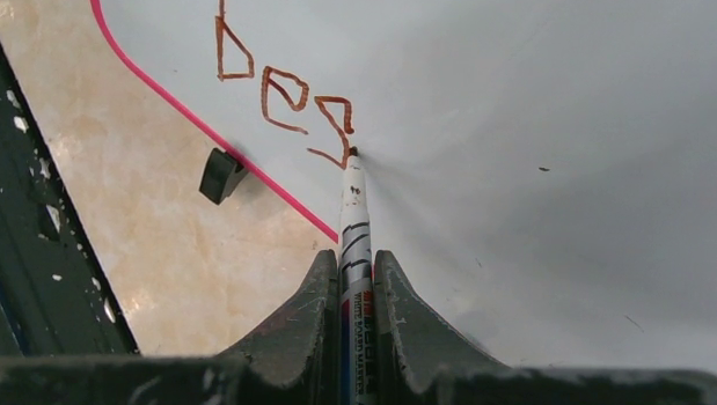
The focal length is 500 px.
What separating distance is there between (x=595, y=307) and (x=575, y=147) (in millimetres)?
63

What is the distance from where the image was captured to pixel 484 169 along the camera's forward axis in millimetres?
155

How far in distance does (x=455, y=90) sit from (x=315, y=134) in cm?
7.1

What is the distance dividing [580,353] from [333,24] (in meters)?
0.146

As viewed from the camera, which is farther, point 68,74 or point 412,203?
point 68,74

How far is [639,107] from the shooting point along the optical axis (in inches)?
4.45

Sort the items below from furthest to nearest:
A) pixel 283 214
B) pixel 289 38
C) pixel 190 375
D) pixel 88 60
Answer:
pixel 88 60 → pixel 283 214 → pixel 289 38 → pixel 190 375

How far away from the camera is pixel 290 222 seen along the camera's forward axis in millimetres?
274

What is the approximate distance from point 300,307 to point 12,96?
0.301 metres

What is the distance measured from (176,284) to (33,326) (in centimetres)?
9.9

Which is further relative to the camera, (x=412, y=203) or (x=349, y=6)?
(x=412, y=203)

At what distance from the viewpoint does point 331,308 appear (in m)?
0.099

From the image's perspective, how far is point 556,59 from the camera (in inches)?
4.65

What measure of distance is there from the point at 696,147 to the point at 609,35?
0.108 ft

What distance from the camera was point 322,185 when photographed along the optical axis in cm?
21.8

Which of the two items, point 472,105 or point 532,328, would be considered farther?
point 532,328

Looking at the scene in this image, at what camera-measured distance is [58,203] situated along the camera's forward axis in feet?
0.997

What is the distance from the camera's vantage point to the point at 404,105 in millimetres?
158

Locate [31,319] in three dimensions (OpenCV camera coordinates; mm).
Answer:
(-197, 71, 309)

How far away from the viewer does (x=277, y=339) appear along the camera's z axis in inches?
3.22

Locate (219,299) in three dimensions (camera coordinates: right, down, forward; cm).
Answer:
(-7.8, 5.4, 28.5)

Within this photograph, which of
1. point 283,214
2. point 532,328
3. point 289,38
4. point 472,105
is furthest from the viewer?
point 283,214

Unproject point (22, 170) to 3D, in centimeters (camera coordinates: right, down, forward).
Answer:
(-20.3, -1.9, 30.7)
